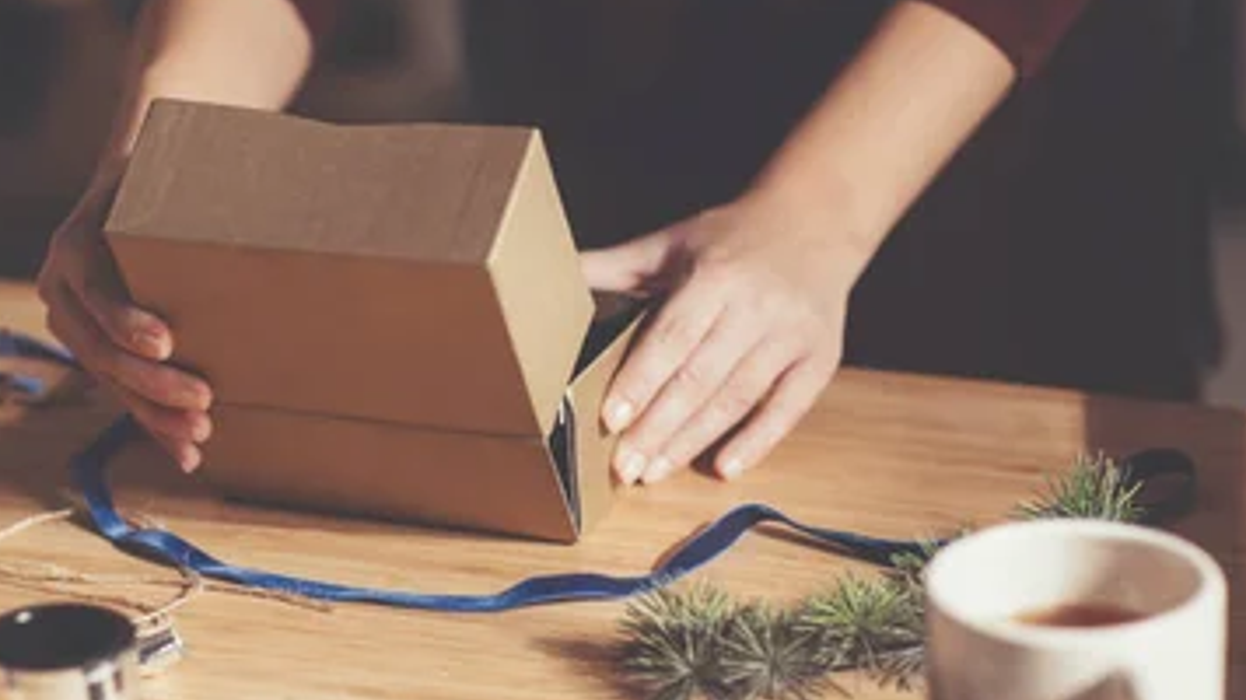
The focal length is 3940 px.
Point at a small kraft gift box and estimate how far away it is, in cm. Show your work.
Position in the image: (379, 313)
Edges: (134, 152), (610, 474)
Apparent size = sqrt((610 - 134)^2 + (474 - 152)^2) = 575 px
True size ≈ 19.3 cm
Depth = focal length * true size / apparent size = 3940 * 19.3 / 575 = 132.2 cm
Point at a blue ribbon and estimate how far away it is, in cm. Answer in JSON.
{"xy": [526, 593], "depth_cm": 132.2}
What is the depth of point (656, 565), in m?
1.35
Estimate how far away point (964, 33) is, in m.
1.52
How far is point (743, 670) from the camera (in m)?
1.25
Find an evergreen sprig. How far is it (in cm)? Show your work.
Position in the image: (813, 631)
Edges: (631, 687), (1135, 498)
Apparent size = sqrt((1135 - 631)^2 + (687 - 498)^2) = 538 px
True size ≈ 17.4 cm
Depth = focal length * true size / apparent size = 3940 * 17.4 / 538 = 127.4 cm
